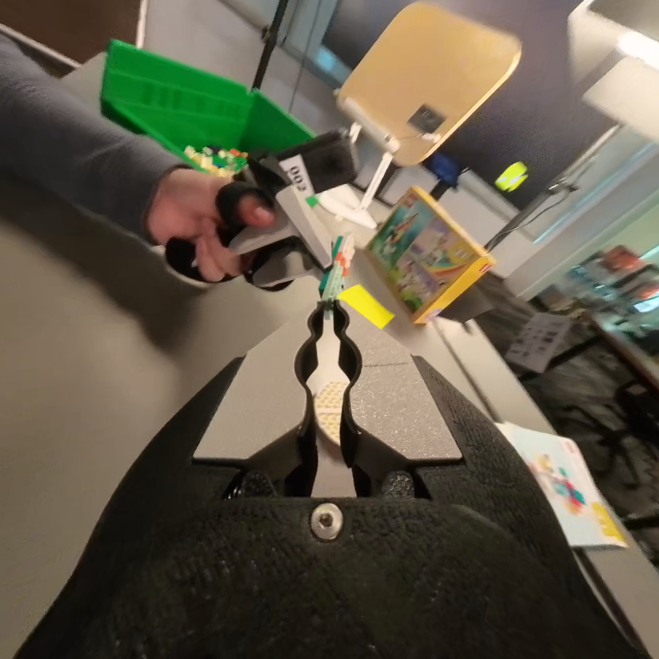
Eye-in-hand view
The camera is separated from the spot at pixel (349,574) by 1.7 inches.
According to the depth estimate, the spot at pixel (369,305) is 16.7 inches from the camera.
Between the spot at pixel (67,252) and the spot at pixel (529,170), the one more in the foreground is the spot at pixel (67,252).
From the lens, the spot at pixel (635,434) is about 77.0 inches away.
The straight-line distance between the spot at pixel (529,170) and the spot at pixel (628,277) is 186.9 inches.
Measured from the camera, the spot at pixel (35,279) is 7.6 inches away.
